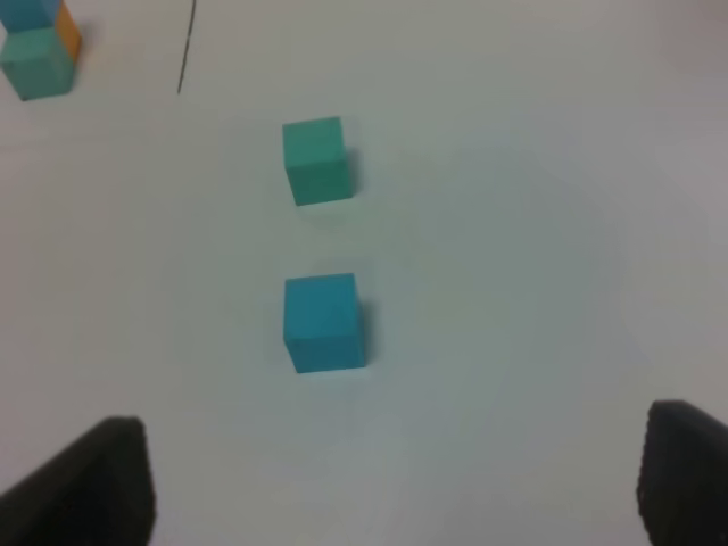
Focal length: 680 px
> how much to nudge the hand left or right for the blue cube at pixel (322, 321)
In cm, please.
Should be 2.5 cm left.
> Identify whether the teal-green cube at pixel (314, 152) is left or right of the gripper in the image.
Easy: left.
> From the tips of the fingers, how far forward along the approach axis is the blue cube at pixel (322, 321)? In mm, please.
Around 234 mm to go.
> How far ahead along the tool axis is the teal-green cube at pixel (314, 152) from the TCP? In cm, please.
Still 35.6 cm.
